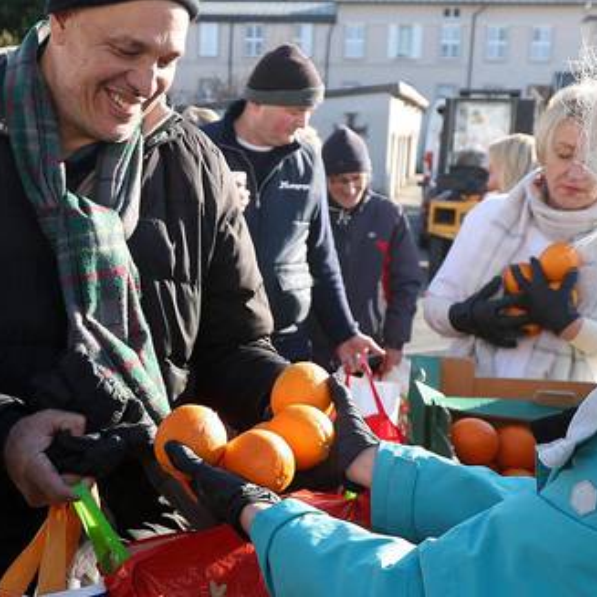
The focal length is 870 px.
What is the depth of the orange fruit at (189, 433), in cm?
163.2
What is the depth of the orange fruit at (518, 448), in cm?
229.5
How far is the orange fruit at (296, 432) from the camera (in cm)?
171.1
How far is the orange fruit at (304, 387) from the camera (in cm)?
186.2
